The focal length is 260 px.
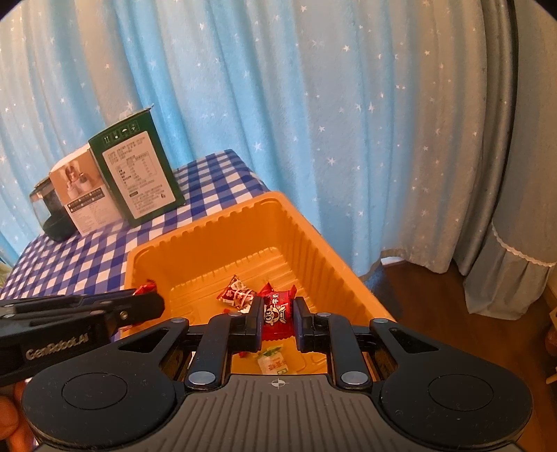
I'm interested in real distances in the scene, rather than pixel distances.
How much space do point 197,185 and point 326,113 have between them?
424 mm

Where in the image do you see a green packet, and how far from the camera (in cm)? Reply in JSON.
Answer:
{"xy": [273, 363], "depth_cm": 21.2}

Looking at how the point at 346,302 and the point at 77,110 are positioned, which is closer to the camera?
the point at 346,302

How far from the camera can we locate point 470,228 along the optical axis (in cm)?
92.6

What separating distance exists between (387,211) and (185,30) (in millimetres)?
962

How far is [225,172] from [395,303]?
0.930 m

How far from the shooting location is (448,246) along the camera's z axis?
0.994m

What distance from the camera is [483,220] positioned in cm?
83.3

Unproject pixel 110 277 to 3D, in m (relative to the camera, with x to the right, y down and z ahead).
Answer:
(-0.276, 0.062, 0.365)

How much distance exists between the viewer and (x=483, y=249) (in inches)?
33.41

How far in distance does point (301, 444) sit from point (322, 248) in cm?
20.3

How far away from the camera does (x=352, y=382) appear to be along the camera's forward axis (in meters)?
0.055

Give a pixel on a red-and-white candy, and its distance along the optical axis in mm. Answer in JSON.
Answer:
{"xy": [238, 295], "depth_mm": 273}

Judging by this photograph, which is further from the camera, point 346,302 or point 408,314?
point 408,314

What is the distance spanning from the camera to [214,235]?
319mm

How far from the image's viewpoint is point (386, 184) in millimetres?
878

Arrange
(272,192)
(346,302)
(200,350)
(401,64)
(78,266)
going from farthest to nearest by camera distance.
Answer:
(401,64), (78,266), (272,192), (346,302), (200,350)

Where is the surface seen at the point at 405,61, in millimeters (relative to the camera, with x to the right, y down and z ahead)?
(400, -562, 600)

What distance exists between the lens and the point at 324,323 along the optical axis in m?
0.096

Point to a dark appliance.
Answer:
(52, 219)
